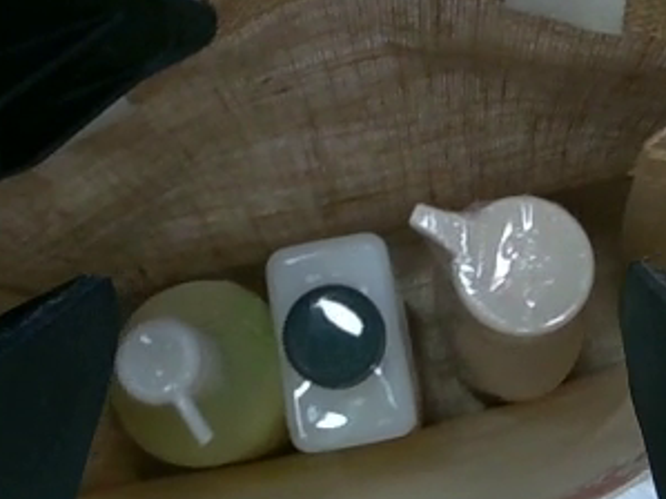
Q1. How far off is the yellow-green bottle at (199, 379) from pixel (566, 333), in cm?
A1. 13 centimetres.

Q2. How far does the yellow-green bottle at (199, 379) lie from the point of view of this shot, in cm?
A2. 32 centimetres.

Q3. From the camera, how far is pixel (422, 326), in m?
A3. 0.45 metres.

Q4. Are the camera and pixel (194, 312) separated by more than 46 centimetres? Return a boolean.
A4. False

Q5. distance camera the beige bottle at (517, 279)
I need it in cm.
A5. 29 centimetres.

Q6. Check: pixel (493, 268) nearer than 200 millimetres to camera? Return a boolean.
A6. False

